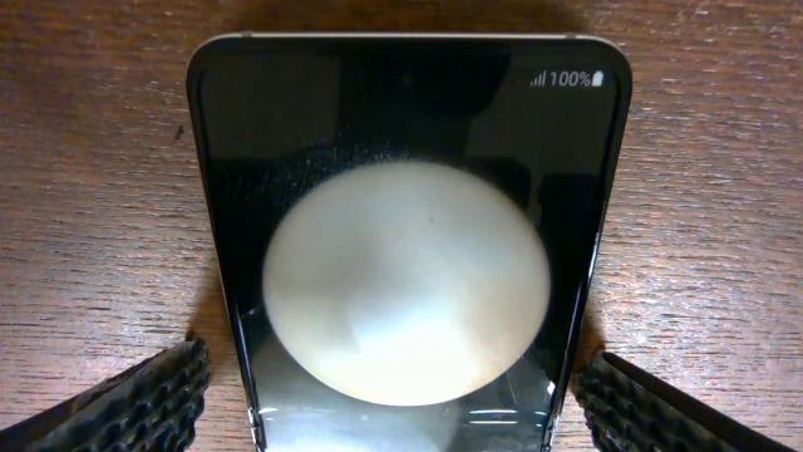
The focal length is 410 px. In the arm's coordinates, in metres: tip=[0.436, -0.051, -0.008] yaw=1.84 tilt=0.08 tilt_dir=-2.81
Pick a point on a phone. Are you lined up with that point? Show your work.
Phone: at (319, 104)
Going straight down, the gripper lands at: (398, 371)
Error right in the picture ≈ -0.014 m
Error up in the picture ≈ 0.060 m
Picture right, in the arm's axes = (cos(yaw), sin(yaw)) = (cos(1.84), sin(1.84)) = (-0.266, 0.964)
Picture up, in the arm's axes = (-sin(yaw), cos(yaw)) = (-0.964, -0.266)
Move = error right × picture right + error up × picture up = -0.014 × (-0.266, 0.964) + 0.060 × (-0.964, -0.266) = (-0.054, -0.029) m
New position = tip + move = (0.436, -0.051) + (-0.054, -0.029) = (0.382, -0.080) m
Distance to move = √((-0.054)² + (-0.029)²) = 0.061 m
Lined up (within 0.02 m)? 0.061 ≥ 0.02, so no
